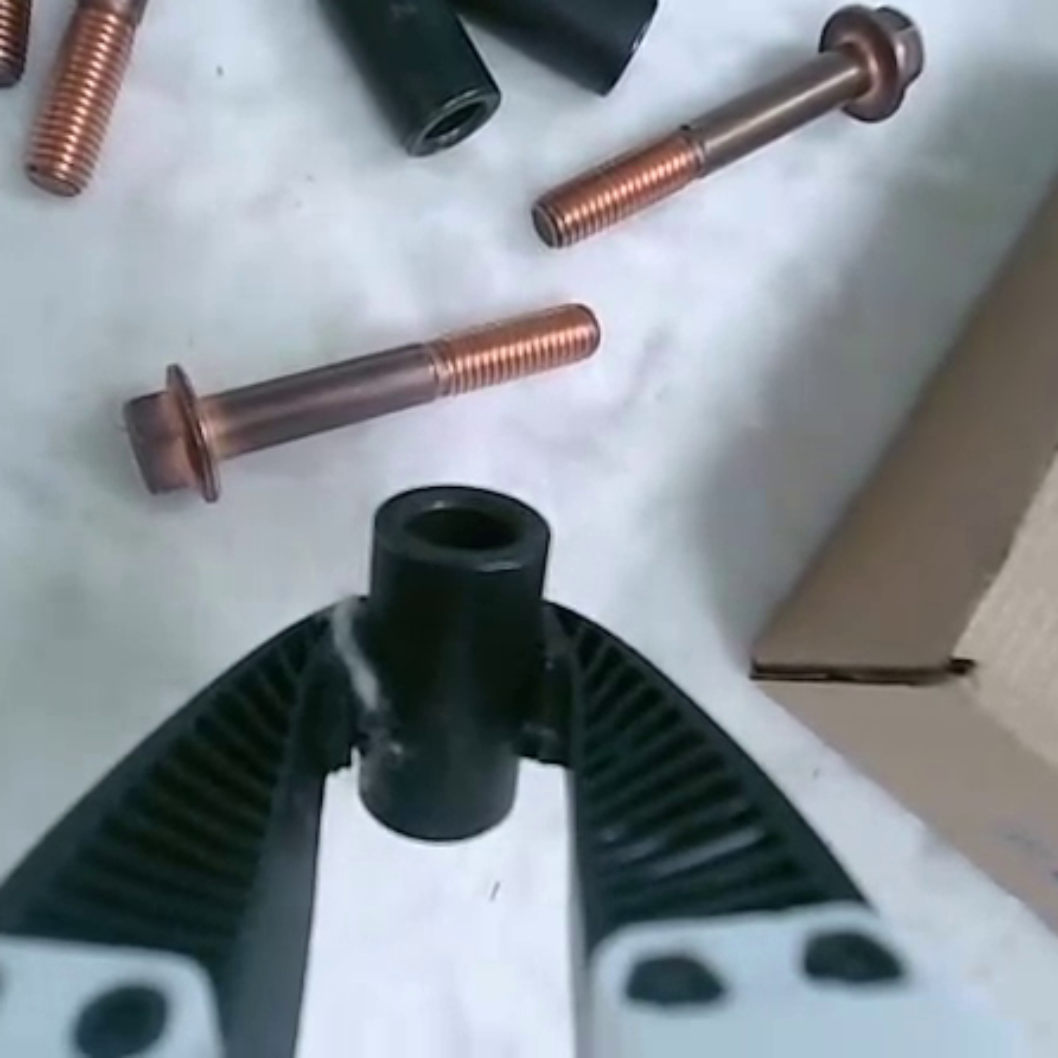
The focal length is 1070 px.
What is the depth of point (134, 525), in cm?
16.2
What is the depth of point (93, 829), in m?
0.094
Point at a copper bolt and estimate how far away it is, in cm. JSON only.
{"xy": [871, 55], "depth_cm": 18.6}
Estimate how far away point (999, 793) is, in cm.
15.1
